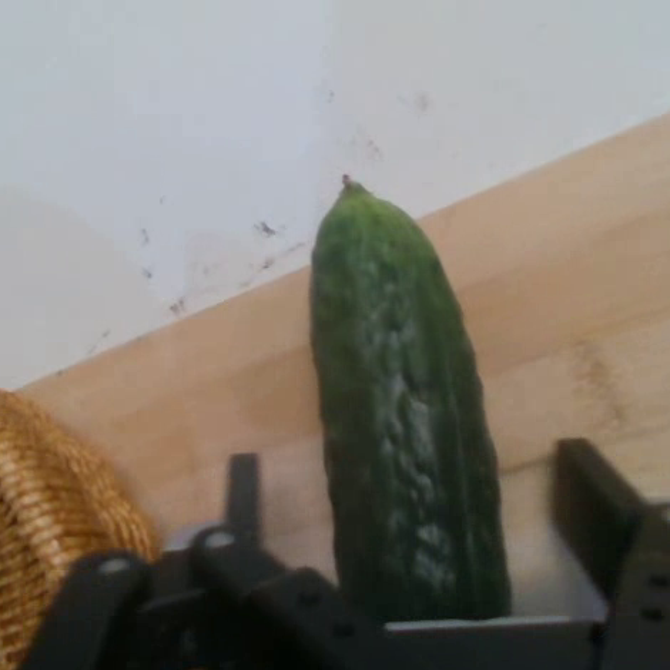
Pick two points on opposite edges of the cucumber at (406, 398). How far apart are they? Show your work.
True size ≈ 3.8 cm
Edge pixels: (319, 408), (482, 390)
Size in the image = √((482 − 319)² + (408 − 390)²) = 164 px
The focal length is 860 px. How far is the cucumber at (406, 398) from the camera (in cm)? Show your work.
Distance = focal length × true size ÷ size in the image = 860 × 3.8 ÷ 164 = 19.9 cm
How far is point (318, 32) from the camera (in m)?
0.280
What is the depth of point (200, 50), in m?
0.301
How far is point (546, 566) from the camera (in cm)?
21.6
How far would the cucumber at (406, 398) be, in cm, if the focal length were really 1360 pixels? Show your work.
Distance = focal length × true size ÷ size in the image = 1360 × 3.8 ÷ 164 = 31.5 cm
